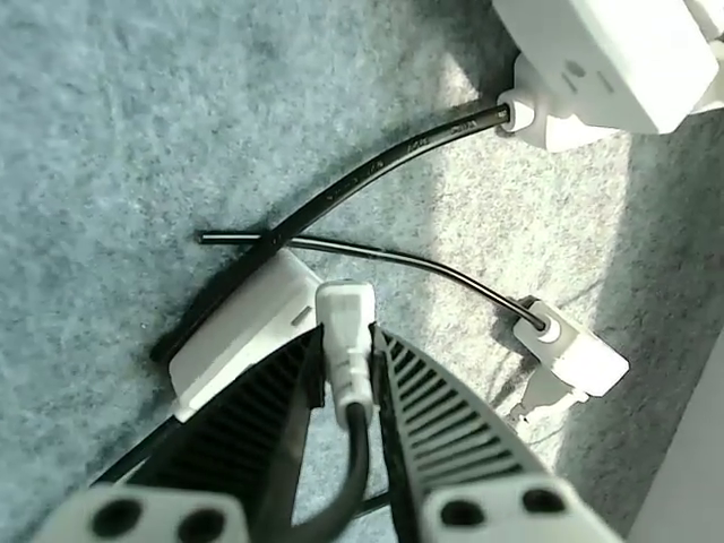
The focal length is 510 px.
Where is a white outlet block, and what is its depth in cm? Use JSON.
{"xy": [232, 341], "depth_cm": 13.9}
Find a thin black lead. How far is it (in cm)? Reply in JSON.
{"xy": [396, 258], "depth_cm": 16.5}
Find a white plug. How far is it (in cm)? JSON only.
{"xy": [345, 309], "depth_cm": 12.6}
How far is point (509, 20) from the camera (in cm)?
12.3
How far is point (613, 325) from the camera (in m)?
0.26
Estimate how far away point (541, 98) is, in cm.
14.8
